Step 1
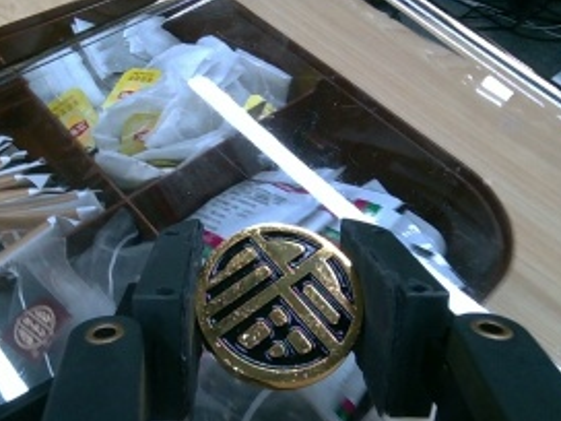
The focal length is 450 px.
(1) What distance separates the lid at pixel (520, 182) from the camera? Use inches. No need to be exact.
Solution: 12 inches.
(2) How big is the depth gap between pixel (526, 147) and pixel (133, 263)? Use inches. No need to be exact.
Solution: 6 inches.
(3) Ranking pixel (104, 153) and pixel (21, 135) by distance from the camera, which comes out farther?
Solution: Pixel (21, 135).
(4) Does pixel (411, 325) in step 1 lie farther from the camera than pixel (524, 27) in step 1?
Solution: No.
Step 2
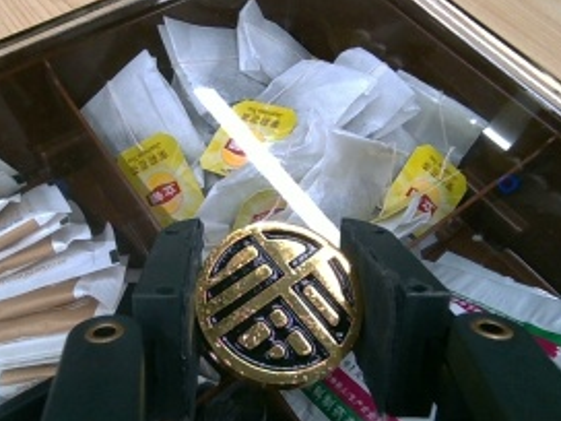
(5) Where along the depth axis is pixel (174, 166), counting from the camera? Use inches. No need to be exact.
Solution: 6 inches.
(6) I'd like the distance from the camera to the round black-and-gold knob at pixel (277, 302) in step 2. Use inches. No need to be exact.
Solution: 3 inches.
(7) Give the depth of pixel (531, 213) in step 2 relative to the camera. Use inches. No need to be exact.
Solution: 7 inches.
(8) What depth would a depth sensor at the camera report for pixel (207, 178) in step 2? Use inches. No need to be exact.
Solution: 6 inches.
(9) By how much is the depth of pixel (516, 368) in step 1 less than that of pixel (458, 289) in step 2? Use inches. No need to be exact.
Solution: 4 inches.
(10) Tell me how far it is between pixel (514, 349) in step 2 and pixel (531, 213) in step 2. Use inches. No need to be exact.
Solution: 5 inches.
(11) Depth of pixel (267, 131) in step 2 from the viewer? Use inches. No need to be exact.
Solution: 6 inches.
